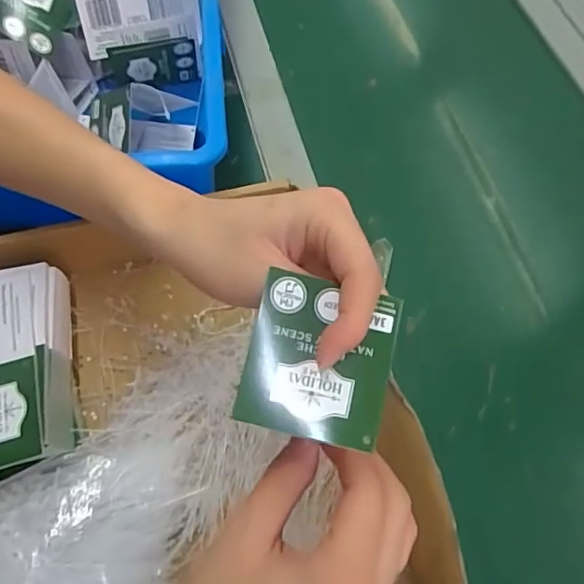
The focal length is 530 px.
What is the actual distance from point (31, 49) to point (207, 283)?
0.307 m

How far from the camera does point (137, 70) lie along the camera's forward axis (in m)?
0.477

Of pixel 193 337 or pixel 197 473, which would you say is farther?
pixel 193 337

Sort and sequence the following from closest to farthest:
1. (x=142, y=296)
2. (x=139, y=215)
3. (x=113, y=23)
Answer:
(x=139, y=215) → (x=142, y=296) → (x=113, y=23)

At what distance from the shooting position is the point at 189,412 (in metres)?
0.348

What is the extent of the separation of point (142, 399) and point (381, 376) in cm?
19.3

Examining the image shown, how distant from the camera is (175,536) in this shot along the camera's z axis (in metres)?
0.319

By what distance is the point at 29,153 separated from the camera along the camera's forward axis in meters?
0.297

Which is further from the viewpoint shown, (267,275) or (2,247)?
(2,247)

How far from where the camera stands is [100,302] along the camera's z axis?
40.4 cm

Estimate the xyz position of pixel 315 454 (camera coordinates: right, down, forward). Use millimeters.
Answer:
(11, 76, 246)

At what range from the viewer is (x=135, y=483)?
1.054 feet

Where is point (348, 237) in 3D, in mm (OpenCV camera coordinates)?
(25, -24, 234)

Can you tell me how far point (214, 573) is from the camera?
0.230 m

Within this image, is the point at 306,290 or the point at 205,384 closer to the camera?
the point at 306,290

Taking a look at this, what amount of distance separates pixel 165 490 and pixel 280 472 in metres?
0.111

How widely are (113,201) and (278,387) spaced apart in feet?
0.434

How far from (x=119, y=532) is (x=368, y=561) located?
0.166 meters

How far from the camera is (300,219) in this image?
241 millimetres

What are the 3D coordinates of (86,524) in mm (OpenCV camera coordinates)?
(-119, 135, 306)

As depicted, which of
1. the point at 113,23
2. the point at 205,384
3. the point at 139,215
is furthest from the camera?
the point at 113,23

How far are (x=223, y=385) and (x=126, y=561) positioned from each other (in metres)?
0.118

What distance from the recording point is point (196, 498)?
1.066 ft
